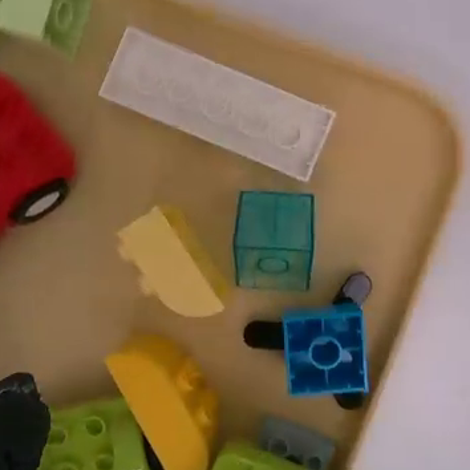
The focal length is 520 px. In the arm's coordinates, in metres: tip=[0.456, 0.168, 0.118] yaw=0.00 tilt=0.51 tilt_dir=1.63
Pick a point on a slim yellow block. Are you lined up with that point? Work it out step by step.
Slim yellow block: pixel (159, 379)
Spot straight below the gripper: (302, 319)
Gap right in the picture ≈ -0.057 m
Gap up in the picture ≈ -0.023 m
Picture right, in the arm's axes = (cos(yaw), sin(yaw)) = (cos(0.00), sin(0.00)) = (1.000, 0.000)
Picture up, in the arm's axes = (-sin(yaw), cos(yaw)) = (0.000, 1.000)
Move = gap right × picture right + gap up × picture up = -0.057 × (1.000, 0.000) + (-0.023) × (0.000, 1.000) = (-0.057, -0.023) m
New position = tip + move = (0.456, 0.168) + (-0.057, -0.023) = (0.399, 0.145) m
Distance to move = √((-0.057)² + (-0.023)²) = 0.061 m
Lined up (within 0.02 m)? 0.061 ≥ 0.02, so no
